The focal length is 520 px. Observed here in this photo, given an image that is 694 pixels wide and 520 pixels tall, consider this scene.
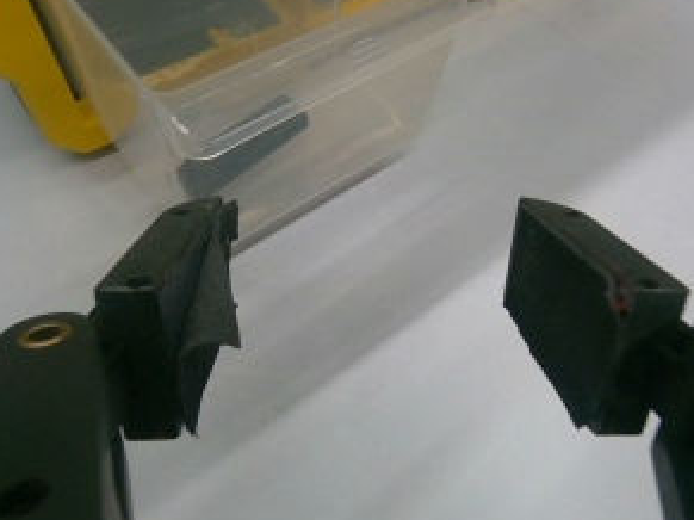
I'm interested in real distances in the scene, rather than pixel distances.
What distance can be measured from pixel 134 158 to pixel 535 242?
15.3 cm

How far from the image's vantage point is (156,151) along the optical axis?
158 millimetres

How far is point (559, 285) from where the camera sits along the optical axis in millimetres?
93

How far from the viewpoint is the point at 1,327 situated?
19.0 centimetres

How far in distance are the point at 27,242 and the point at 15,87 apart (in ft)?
0.200

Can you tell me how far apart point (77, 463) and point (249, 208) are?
5.38 inches

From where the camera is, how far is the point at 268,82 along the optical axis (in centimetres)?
13.0

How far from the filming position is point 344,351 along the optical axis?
0.198m

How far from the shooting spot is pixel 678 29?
328 millimetres

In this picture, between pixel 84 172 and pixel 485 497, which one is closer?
pixel 485 497

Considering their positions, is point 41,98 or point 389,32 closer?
point 389,32

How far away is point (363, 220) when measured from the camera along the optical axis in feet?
0.760

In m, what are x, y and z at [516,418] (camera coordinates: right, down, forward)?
(0.063, 0.059, 0.190)

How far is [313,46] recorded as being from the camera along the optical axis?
0.434 feet

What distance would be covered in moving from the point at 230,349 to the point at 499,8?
0.891 feet

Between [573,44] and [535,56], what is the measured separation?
30 millimetres

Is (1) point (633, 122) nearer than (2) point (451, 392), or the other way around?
(2) point (451, 392)

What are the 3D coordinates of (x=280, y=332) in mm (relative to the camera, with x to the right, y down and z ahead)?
(-26, 28, 200)

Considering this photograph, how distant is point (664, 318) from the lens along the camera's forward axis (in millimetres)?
77

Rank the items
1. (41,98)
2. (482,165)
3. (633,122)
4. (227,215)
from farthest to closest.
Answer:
1. (633,122)
2. (482,165)
3. (41,98)
4. (227,215)

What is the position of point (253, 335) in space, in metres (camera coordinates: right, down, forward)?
(-0.036, 0.029, 0.198)

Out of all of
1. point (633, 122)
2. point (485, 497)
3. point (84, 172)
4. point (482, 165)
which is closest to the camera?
point (485, 497)

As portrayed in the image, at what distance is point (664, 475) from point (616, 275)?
0.098ft
